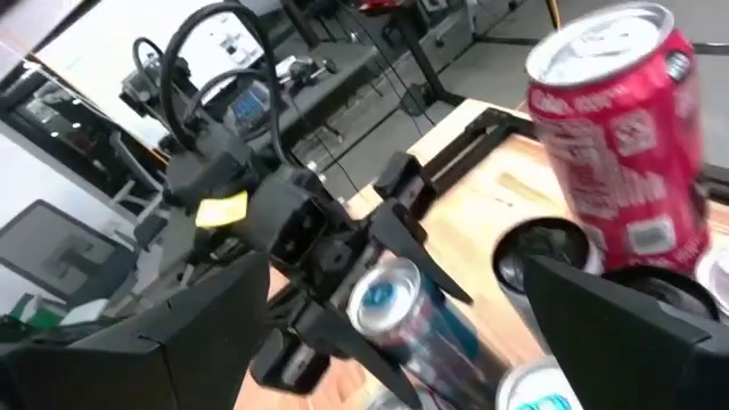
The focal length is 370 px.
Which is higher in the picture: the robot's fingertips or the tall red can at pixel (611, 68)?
the tall red can at pixel (611, 68)
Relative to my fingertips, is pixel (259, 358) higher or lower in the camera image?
lower
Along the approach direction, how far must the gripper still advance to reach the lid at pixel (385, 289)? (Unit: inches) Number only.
3.8
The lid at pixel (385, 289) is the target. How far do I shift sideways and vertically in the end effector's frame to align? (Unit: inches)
0.1 to the left and 2.8 down
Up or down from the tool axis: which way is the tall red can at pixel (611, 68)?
up
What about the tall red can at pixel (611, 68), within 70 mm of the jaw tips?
no
